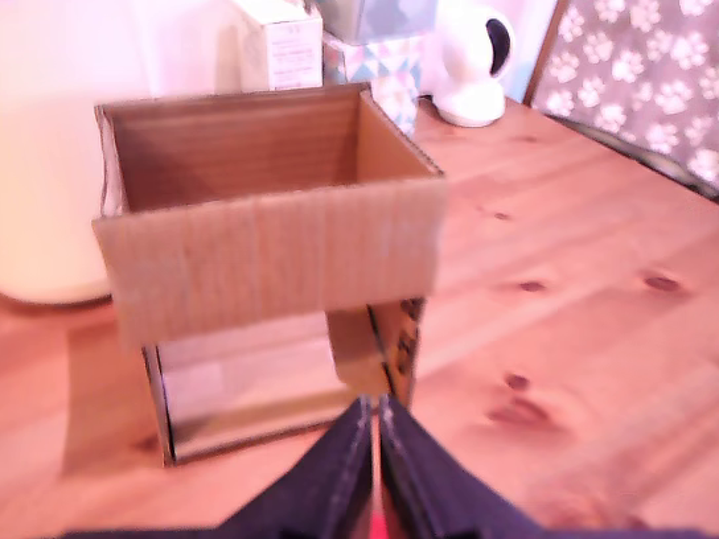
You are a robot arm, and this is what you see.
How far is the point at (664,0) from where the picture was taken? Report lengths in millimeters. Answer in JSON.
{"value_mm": 602}
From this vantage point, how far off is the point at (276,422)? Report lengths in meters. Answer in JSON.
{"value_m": 0.355}
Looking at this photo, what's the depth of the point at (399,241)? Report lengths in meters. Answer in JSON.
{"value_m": 0.267}
